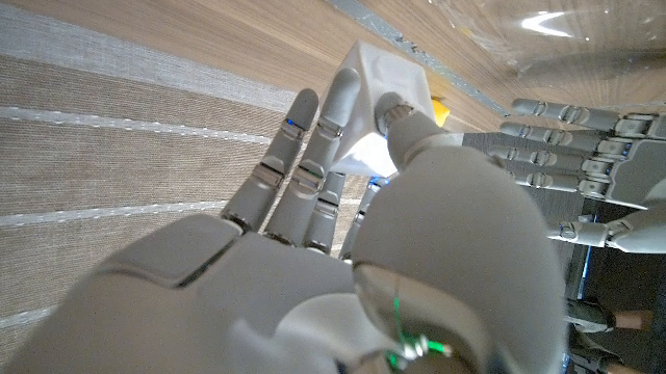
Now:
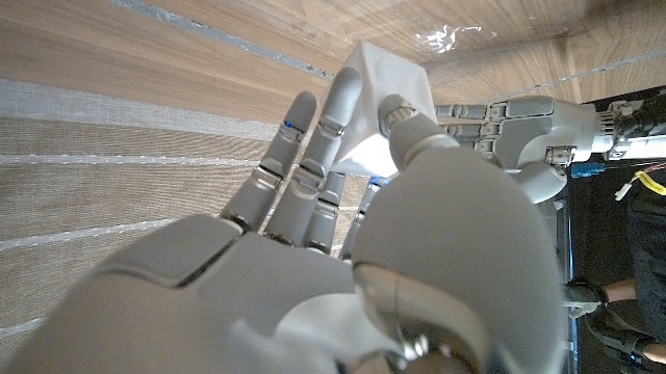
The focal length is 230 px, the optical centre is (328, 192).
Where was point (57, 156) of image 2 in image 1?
[48, 112]
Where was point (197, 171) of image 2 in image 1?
[220, 148]
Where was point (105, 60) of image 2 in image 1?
out of view
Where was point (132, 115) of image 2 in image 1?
[146, 68]
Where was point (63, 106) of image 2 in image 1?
[55, 44]
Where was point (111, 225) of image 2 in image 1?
[116, 207]
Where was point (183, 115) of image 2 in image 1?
[208, 75]
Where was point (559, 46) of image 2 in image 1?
out of view
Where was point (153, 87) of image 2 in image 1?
[176, 34]
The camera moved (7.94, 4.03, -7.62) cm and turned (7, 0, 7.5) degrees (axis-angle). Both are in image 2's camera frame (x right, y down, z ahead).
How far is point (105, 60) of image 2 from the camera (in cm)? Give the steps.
Same point in image 1: out of view, so can't triangulate
Depth by eye ~ 28.1 cm
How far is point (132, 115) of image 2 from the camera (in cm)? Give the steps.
Same point in image 1: (146, 68)
Lens distortion: small, but non-square pixels can throw off triangulation
Depth by eye ~ 39.6 cm
